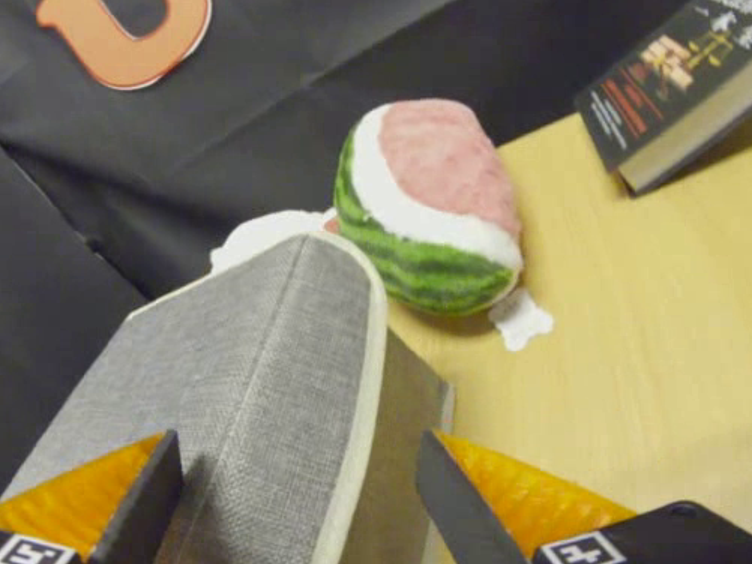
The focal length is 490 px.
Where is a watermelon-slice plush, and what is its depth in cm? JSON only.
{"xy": [431, 204], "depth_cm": 33.5}
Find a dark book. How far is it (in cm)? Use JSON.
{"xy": [698, 78], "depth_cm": 28.8}
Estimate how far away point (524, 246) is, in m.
0.398
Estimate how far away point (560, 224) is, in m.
0.393
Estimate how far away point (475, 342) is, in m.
0.336
